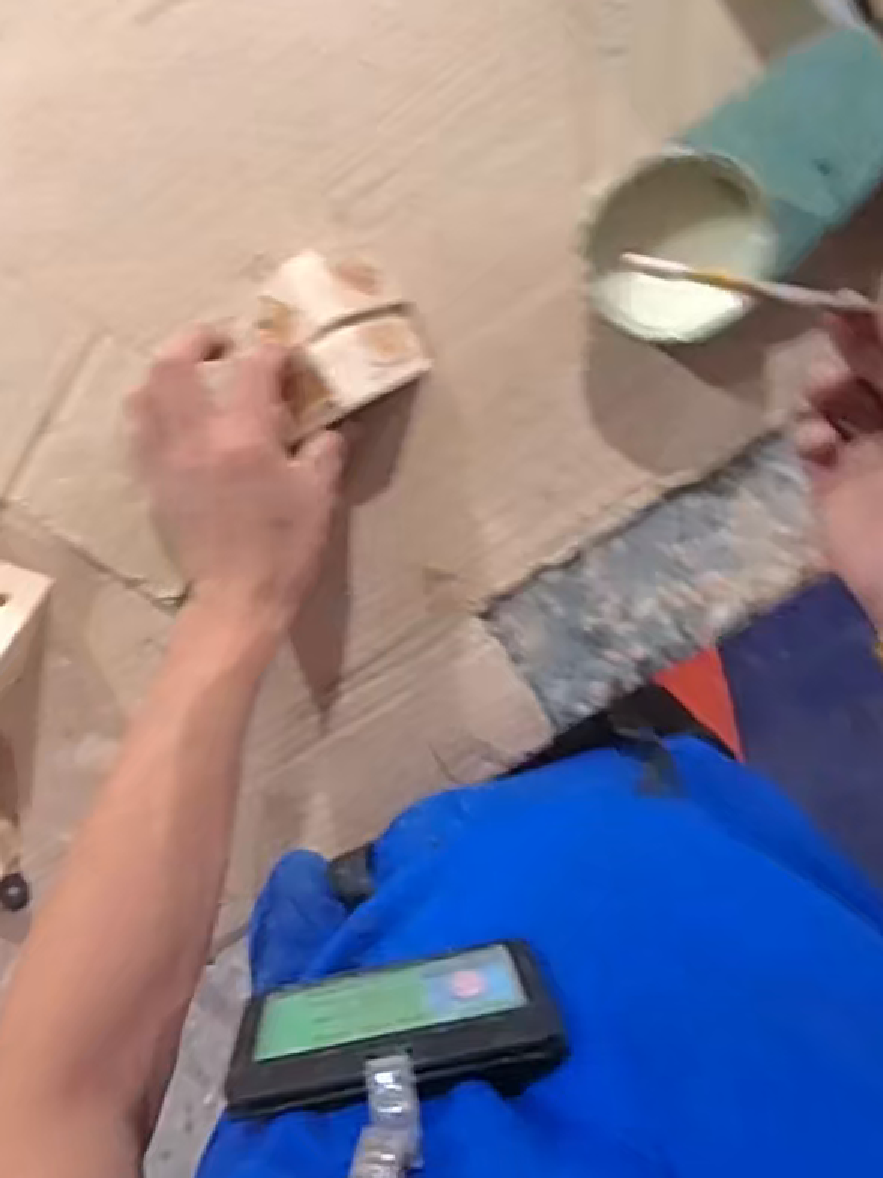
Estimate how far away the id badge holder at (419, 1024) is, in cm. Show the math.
Opposite edges: (229, 1061), (564, 1022)
Physical size ≈ 10.5 cm
Apparent size = sqrt((564 - 229)^2 + (1061 - 1022)^2) = 337 px
Focal length ≈ 1060 px
Depth = focal length * physical size / apparent size = 1060 * 10.5 / 337 = 33.0 cm
